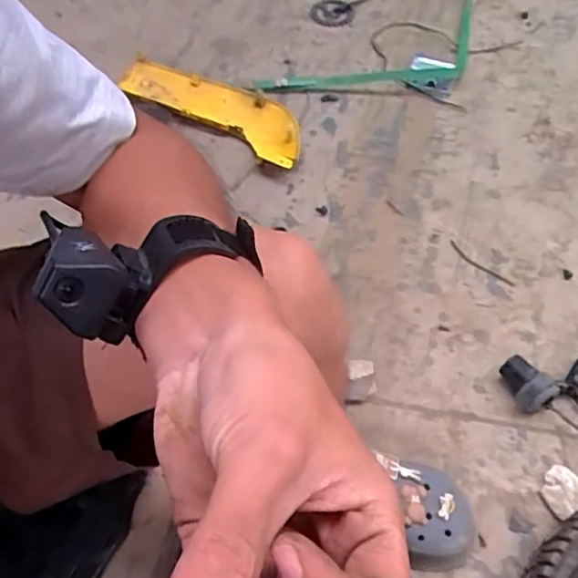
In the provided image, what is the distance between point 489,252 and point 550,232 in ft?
0.311

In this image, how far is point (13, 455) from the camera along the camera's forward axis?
17.59 inches

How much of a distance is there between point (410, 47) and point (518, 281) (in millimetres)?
461

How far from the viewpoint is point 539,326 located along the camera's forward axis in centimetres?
84.3

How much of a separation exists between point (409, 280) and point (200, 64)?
1.779ft

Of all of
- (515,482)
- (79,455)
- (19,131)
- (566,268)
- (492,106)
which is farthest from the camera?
(492,106)

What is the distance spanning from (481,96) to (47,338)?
0.863m

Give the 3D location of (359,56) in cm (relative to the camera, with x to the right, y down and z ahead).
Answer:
(12.3, -40.4, 105.8)

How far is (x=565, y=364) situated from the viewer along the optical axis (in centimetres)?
81.1

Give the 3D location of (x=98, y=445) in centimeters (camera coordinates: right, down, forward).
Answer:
(-14.0, 11.5, 44.7)

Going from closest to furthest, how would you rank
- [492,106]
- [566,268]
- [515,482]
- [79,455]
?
[79,455] < [515,482] < [566,268] < [492,106]

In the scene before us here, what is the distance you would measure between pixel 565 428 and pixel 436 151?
1.522ft

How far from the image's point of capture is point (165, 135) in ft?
1.220

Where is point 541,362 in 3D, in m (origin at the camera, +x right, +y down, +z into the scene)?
(0.340, 0.099, 0.819)

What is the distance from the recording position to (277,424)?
0.611ft

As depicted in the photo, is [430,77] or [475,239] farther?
[430,77]

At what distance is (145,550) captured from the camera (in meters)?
0.699

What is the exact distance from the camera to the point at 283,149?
94.8 centimetres

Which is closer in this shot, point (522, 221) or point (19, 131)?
point (19, 131)

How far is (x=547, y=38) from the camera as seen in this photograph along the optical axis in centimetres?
107.4

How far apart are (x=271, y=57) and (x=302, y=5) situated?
0.459 ft

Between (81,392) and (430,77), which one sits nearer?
(81,392)

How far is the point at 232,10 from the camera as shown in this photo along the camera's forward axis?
1.152 metres
